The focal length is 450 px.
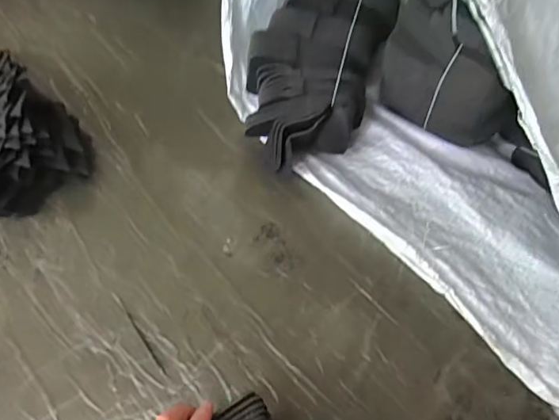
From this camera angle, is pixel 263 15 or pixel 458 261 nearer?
pixel 458 261

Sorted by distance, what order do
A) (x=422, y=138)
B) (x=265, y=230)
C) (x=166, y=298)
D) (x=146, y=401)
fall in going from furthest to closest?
1. (x=422, y=138)
2. (x=265, y=230)
3. (x=166, y=298)
4. (x=146, y=401)

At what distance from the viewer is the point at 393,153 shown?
650 mm

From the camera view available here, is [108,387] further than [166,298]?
No

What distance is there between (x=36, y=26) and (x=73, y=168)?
1.059ft

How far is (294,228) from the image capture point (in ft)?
1.969

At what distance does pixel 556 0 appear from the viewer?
1.070 ft

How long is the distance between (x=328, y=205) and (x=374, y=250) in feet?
0.294

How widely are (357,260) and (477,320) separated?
15.8 cm

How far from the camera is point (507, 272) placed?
1.883ft

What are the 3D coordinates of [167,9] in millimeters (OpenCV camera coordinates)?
(-196, -346, 802)

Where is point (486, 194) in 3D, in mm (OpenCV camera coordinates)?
(277, -19, 618)

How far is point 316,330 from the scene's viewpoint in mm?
526

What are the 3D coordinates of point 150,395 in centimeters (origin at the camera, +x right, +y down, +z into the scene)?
(-14.4, 20.7, 47.7)

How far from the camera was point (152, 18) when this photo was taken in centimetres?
79.2

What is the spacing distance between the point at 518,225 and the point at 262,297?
1.133 feet

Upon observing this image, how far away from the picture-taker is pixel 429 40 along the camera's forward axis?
52.8 cm

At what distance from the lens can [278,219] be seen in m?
0.607

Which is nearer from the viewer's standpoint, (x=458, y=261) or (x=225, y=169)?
(x=458, y=261)

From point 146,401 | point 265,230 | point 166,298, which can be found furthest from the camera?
point 265,230

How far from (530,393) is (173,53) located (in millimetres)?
692

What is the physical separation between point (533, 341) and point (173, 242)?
0.455 meters

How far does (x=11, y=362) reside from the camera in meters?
0.487
